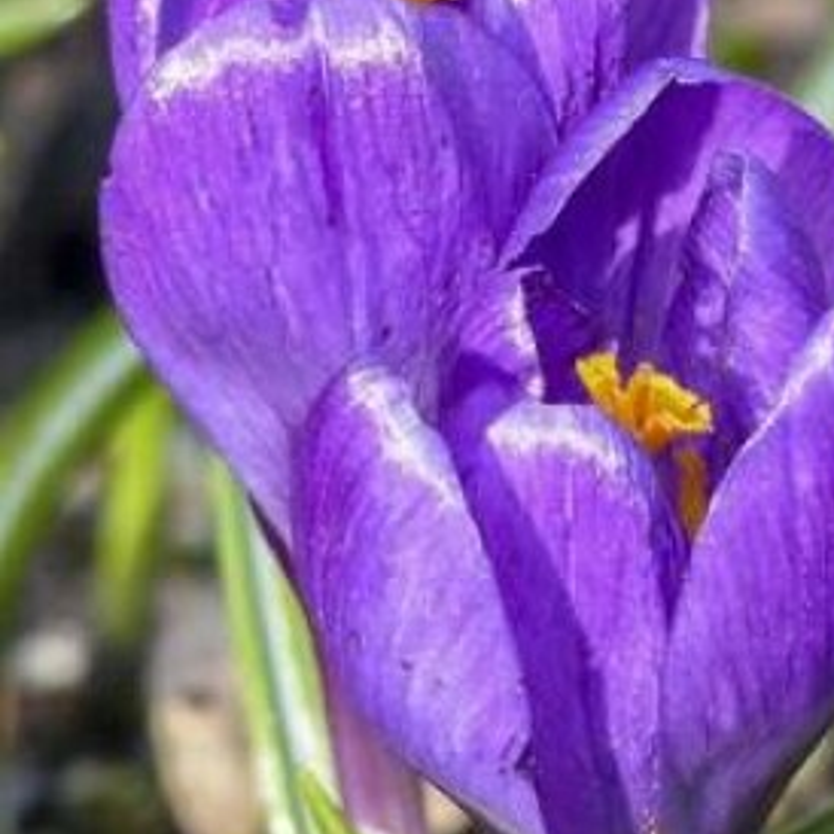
1. depth from camera for the flower stigma at [655, 421]
Answer in meters. Roughly is fine. Use a full sentence.
Seen from the camera, the flower stigma at [655, 421] lies at a depth of 0.31 metres.
2. Which is farther from the spot the photo was taken from, the green leaf at [275, 689] or the purple petal at [798, 564]? Use a full sentence.
Depth comparison of the green leaf at [275, 689] and the purple petal at [798, 564]: the farther is the green leaf.
